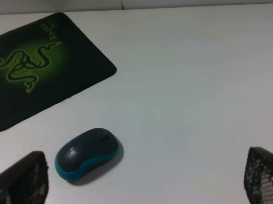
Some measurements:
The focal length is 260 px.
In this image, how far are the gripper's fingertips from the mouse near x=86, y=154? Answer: 26 cm
